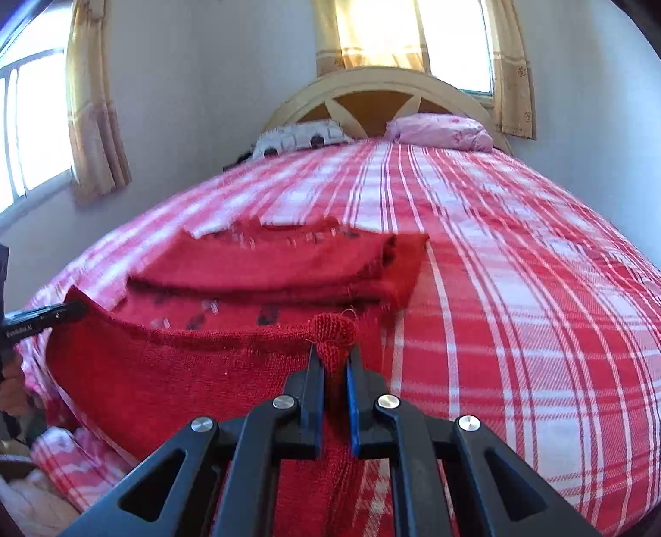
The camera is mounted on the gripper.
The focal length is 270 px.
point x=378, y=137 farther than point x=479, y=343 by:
141.5 centimeters
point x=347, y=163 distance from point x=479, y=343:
86.2 centimeters
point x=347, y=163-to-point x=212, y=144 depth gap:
107.0 centimeters
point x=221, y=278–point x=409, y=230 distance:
27.4 centimeters
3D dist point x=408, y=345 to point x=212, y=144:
239.7 centimeters
